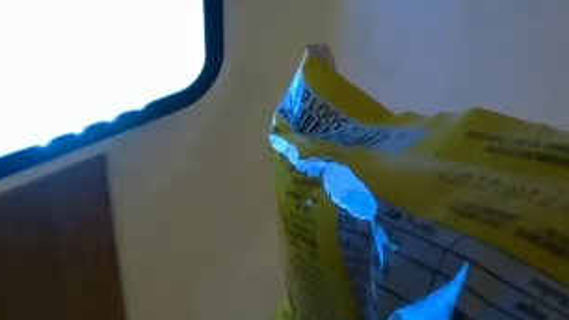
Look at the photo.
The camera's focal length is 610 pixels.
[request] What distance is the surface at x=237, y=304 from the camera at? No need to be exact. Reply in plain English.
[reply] The camera's distance to the surface at x=237, y=304 comes out to 13 inches.
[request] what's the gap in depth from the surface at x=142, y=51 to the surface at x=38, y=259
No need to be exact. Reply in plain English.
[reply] The depth gap between the surface at x=142, y=51 and the farther surface at x=38, y=259 is 5 inches.
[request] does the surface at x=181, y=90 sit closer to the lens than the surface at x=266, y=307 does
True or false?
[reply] True
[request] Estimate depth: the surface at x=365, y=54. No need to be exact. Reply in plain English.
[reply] Measured from the camera, the surface at x=365, y=54 is 9 inches away.
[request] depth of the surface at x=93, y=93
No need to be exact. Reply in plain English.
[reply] The image puts the surface at x=93, y=93 at a depth of 7 inches.
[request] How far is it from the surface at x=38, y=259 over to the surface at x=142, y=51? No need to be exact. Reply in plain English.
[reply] The real-world distance between the surface at x=38, y=259 and the surface at x=142, y=51 is approximately 7 inches.
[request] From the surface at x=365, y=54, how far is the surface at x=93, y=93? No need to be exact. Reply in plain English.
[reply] The estimated distance from the surface at x=93, y=93 to the surface at x=365, y=54 is 4 inches.
